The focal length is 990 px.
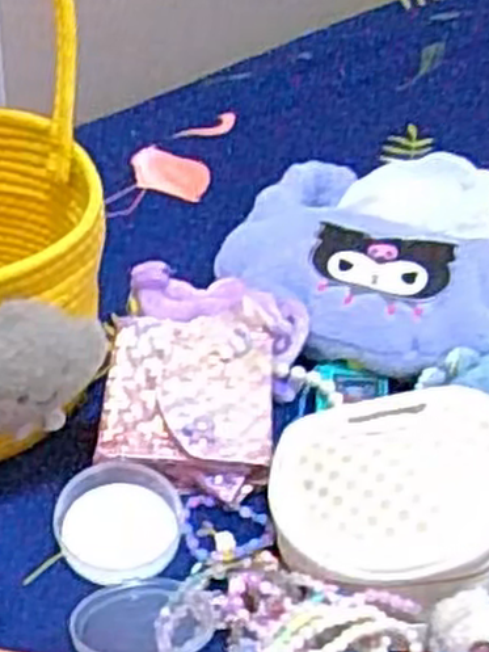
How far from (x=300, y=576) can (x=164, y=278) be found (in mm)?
260

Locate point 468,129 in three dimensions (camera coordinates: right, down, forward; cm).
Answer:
(23.2, -20.3, 107.4)

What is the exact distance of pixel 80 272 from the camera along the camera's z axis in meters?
0.640

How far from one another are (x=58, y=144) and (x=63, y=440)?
20.7 centimetres

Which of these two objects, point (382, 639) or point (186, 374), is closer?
point (382, 639)

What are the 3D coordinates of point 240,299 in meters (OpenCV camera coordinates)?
(-0.003, -0.018, 0.729)

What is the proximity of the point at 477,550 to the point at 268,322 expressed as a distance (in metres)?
0.239

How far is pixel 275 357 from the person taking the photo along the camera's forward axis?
71.8 cm

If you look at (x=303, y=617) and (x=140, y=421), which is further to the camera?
(x=140, y=421)

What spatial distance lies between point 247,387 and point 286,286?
0.094 m

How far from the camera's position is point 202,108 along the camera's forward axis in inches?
41.78

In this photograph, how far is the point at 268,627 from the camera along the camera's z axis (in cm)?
55.9

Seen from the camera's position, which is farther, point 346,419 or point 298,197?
point 298,197

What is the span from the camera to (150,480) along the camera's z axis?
25.80 inches

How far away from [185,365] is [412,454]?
182 millimetres

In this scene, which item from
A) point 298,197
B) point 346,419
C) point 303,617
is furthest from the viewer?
point 298,197

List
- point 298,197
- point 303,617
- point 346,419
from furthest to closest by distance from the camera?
point 298,197 → point 346,419 → point 303,617

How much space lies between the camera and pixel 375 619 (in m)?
0.560

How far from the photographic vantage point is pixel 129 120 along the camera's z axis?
1.075 metres

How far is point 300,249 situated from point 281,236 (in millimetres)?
28

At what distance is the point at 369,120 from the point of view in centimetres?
107.9

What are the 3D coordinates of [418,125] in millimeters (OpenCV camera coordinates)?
(182, -209, 1078)

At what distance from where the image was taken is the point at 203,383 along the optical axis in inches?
27.02
